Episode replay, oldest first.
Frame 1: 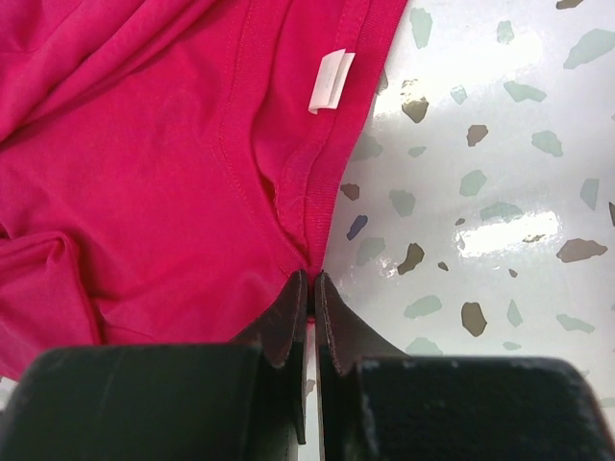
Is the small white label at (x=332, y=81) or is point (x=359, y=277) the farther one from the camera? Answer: point (x=359, y=277)
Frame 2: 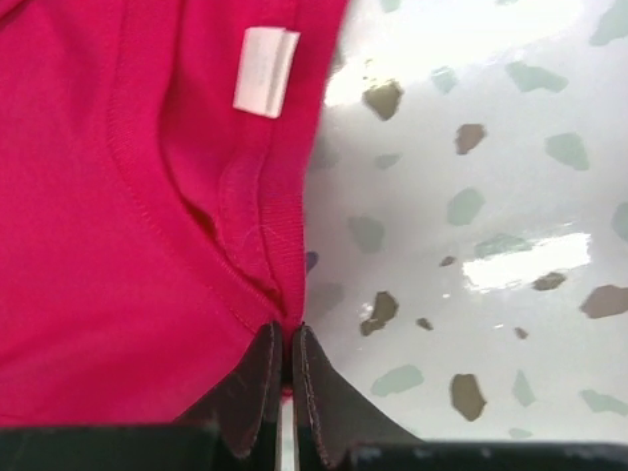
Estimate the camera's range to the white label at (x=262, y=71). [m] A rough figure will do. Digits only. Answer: 0.18
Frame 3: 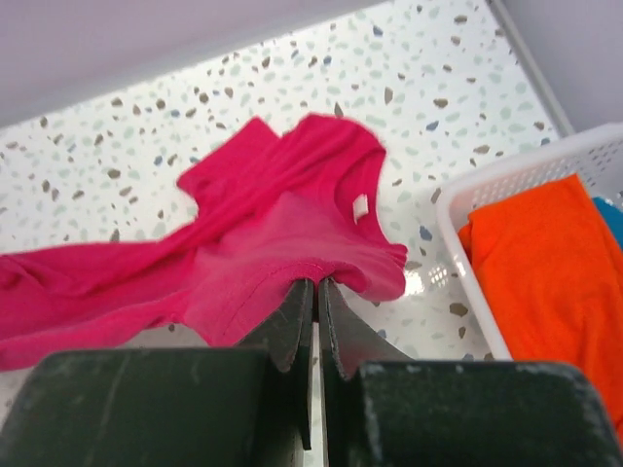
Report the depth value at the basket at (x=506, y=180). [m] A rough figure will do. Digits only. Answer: 0.39
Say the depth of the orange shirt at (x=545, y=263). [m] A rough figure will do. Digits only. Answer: 0.37
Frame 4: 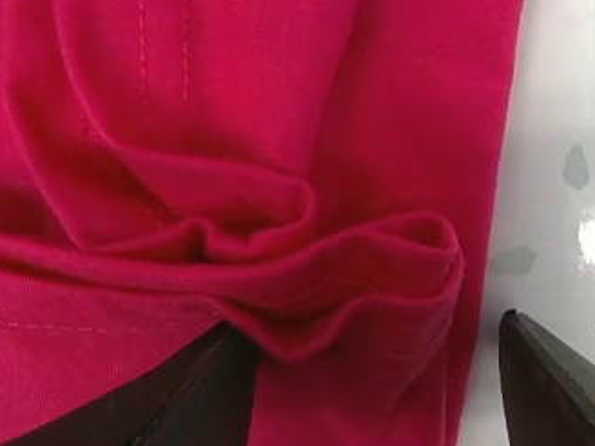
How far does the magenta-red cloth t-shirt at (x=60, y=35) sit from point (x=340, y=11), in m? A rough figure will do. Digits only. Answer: 0.05
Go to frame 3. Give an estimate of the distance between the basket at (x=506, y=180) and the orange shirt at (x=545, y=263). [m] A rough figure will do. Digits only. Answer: 0.09
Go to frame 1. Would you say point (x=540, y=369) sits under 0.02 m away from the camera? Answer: nope
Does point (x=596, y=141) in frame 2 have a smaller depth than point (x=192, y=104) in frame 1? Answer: yep
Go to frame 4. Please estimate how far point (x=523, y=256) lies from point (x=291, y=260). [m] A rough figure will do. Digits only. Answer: 0.05
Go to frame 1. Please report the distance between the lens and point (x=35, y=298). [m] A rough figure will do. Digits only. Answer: 0.24
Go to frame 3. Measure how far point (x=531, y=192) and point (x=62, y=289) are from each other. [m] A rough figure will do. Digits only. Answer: 0.58
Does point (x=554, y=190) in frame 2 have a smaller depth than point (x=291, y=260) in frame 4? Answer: nope
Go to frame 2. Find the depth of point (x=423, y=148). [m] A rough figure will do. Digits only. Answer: 0.18
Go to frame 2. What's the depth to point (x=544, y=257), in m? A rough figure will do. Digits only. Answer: 0.18
